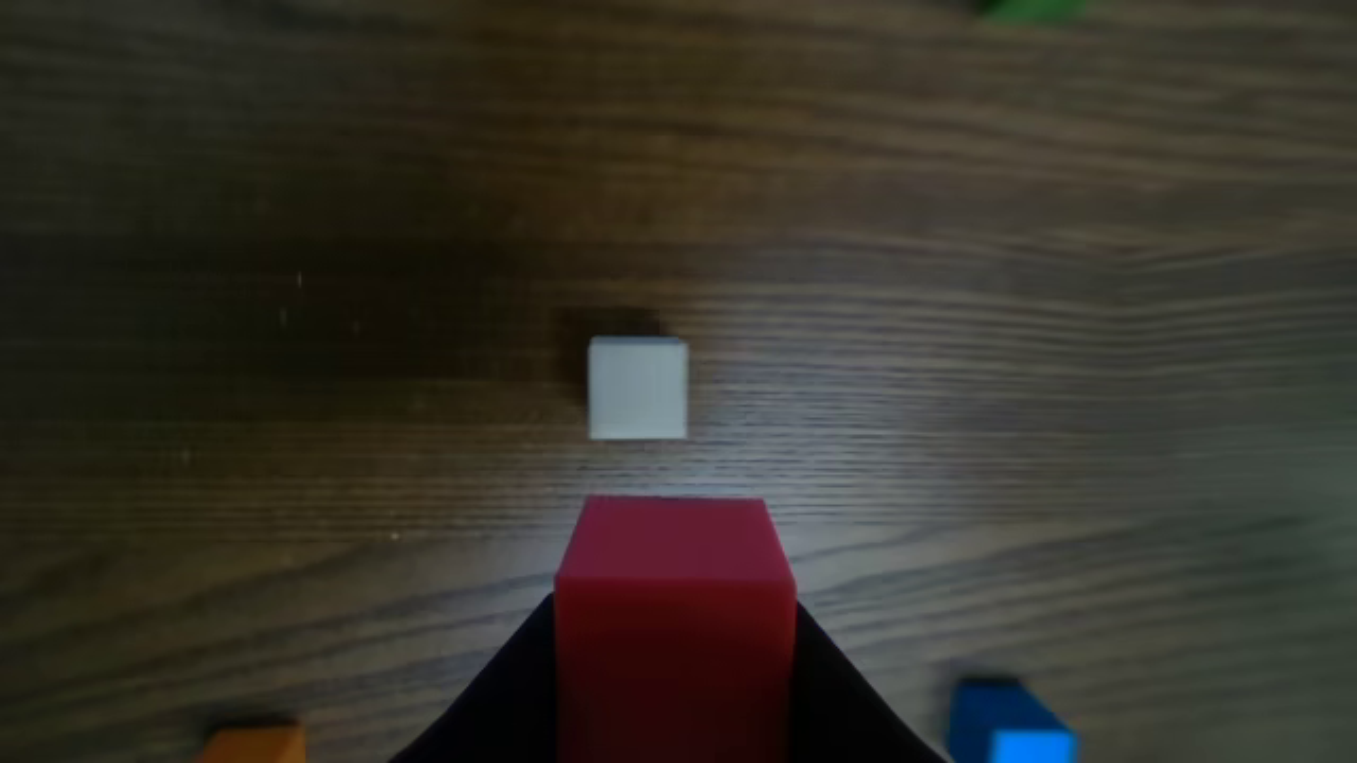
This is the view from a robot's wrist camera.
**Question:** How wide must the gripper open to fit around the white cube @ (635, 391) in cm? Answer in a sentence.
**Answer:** I'd estimate 2.8 centimeters.

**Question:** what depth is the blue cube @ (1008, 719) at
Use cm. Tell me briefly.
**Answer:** 21.6 centimeters or so.

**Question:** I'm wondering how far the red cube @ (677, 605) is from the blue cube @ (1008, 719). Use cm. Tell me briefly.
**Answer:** approx 19.1 centimeters

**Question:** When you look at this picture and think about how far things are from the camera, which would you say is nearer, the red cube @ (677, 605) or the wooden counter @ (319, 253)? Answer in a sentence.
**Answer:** The red cube is closest.

